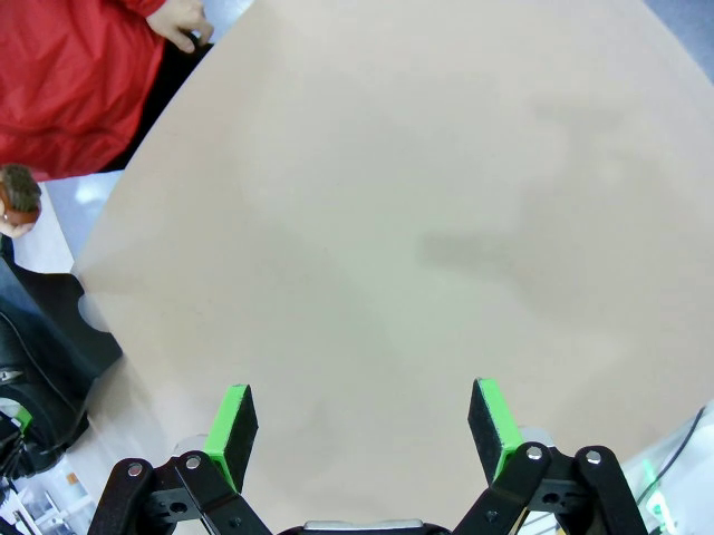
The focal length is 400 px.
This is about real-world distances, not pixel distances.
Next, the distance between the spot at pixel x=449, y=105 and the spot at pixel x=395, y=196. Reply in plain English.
Close to 91 mm.
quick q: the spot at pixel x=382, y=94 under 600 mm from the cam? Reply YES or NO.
YES
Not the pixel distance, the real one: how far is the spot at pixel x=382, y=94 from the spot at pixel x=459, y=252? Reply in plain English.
I get 152 mm.
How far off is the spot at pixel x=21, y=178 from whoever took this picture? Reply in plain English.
438 mm, roughly.
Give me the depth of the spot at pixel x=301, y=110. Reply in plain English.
Roughly 357 mm from the viewpoint.
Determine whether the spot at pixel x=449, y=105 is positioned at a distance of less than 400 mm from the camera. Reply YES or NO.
YES
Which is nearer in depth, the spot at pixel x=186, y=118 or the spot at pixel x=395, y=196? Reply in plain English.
That's the spot at pixel x=395, y=196.
